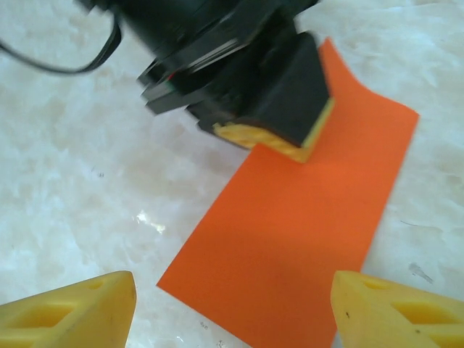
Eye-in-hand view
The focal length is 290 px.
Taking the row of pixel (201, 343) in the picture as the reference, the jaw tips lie above it.
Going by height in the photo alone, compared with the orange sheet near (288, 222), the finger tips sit lower.
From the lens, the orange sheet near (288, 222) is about 18.7 cm away.
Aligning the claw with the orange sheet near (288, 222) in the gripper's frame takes 3.7 cm to the right and 3.6 cm down.
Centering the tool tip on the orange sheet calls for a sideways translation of 3.7 cm to the right.
